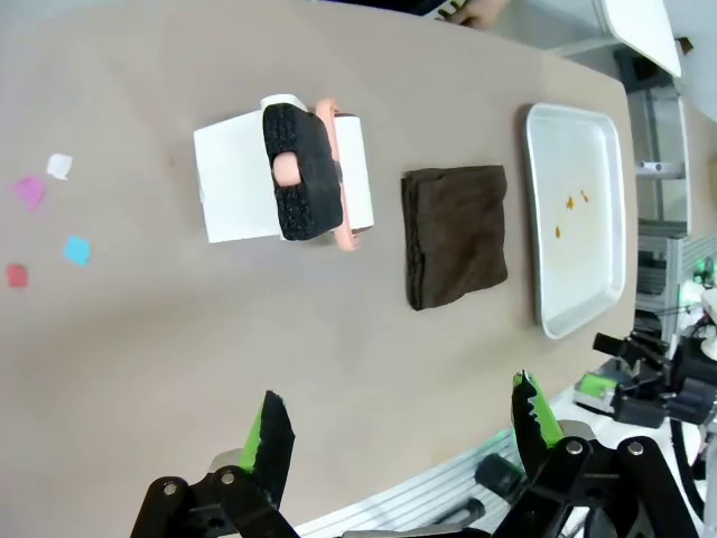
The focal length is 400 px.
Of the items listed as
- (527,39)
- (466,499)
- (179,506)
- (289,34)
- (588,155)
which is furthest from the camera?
(527,39)

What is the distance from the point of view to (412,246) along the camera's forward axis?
0.455m

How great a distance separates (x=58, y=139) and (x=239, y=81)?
0.581ft

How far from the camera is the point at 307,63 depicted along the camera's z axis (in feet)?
1.200

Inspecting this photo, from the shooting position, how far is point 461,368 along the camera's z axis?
532mm

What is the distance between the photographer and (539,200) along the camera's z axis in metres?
0.574

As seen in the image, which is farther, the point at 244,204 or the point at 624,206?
the point at 624,206

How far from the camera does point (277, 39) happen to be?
1.133 ft

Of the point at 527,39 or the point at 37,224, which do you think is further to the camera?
the point at 527,39

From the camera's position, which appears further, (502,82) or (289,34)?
(502,82)

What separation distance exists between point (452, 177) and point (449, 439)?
0.360 meters

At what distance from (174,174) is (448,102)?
33.5 cm

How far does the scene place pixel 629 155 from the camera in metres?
0.739

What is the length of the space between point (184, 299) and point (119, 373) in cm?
9.4

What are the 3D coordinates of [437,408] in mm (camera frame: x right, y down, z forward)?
(94, 159, 521)

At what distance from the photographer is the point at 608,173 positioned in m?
0.687

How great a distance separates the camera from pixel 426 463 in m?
0.529

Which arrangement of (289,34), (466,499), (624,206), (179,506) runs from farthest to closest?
1. (466,499)
2. (624,206)
3. (289,34)
4. (179,506)

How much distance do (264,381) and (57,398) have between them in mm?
210

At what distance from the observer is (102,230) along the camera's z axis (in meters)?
0.295

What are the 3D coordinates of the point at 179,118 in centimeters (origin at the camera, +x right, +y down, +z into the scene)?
(-16.8, -15.4, 31.5)

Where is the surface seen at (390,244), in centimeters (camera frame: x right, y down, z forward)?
(2.6, -5.0, 44.6)

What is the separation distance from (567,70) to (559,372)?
0.552 m
